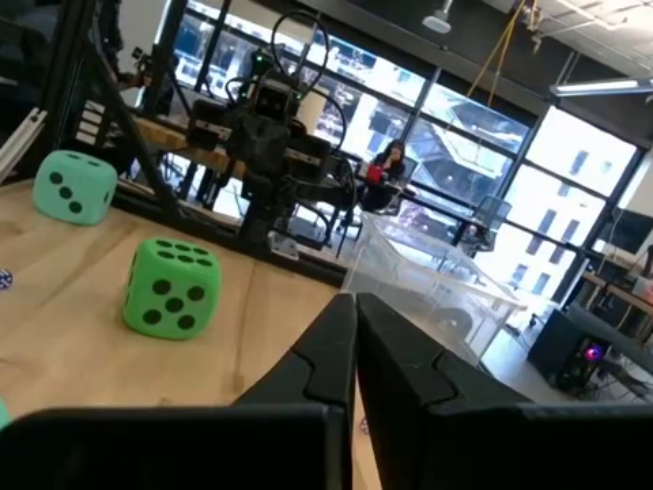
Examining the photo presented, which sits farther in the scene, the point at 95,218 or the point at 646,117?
the point at 646,117

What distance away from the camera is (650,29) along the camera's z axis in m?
3.664

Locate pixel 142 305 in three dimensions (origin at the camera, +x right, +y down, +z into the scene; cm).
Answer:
(-17.4, 5.7, 41.4)

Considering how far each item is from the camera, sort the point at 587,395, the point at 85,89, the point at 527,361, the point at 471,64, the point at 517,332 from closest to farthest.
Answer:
the point at 85,89 → the point at 587,395 → the point at 527,361 → the point at 517,332 → the point at 471,64

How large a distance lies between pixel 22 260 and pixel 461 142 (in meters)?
4.663

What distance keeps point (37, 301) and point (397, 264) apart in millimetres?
364

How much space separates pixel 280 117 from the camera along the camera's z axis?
602 mm

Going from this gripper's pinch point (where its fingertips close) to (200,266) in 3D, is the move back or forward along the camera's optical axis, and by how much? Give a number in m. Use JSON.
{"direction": "forward", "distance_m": 0.319}

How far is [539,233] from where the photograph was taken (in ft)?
15.979

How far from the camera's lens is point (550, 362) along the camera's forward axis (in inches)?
126.95

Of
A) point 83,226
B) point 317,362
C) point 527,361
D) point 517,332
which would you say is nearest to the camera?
point 317,362

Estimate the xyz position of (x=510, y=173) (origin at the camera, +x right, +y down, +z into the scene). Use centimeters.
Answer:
(197.3, -76.5, 472.2)

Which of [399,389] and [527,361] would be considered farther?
[527,361]

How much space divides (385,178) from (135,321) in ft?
13.374

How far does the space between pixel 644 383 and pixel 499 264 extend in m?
2.078

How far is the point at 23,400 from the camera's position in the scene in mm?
300

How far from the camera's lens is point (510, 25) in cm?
437.1

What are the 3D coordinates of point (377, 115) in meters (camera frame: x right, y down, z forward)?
(0.530, -1.350, 4.575)

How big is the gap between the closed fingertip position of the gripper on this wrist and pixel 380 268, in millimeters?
443

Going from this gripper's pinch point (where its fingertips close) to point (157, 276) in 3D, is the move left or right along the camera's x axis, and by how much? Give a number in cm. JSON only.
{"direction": "left", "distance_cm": 16.7}

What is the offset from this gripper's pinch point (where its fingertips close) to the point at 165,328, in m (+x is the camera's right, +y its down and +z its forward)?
(-0.167, 0.064, 0.320)

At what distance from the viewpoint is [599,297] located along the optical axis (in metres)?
3.530

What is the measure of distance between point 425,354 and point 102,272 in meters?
0.510

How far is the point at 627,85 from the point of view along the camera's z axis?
3.695 meters

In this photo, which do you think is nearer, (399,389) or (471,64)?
(399,389)

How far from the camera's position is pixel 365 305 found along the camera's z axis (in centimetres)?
9.8

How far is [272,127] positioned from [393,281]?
0.254 m
